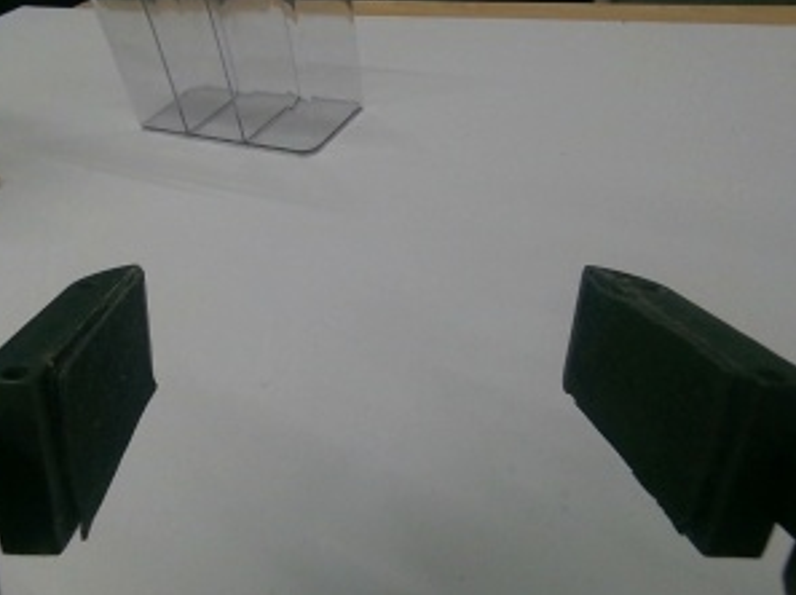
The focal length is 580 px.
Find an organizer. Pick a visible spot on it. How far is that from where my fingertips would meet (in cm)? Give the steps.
Where the fingertips would meet: pixel (358, 320), depth ≈ 11.2 cm
Organizer: pixel (231, 38), depth ≈ 26.8 cm
Ahead = object depth - fingertip depth = 26.8 - 11.2 = 15.6 cm
Right of the fingertips ≈ -4.6 cm
Down from the fingertips ≈ -12.1 cm
Straight-line distance = sqrt(ahead^2 + right^2 + down^2) = sqrt(15.6^2 + (-4.6)^2 + (-12.1)^2) = 20.3 cm
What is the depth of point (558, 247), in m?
0.215
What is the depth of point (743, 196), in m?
0.219
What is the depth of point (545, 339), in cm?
18.6
